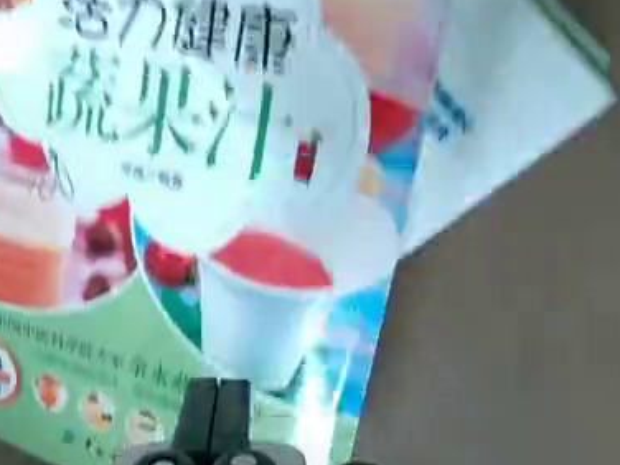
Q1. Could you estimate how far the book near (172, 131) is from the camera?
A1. Approximately 20.5 cm.

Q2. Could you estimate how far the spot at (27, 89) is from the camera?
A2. Approximately 21.4 cm.

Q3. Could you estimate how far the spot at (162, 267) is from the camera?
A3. Approximately 21.9 cm.

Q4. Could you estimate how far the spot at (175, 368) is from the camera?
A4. Approximately 22.8 cm.

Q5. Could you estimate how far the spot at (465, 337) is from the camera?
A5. Approximately 26.1 cm.

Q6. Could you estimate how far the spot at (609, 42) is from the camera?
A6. Approximately 22.2 cm.

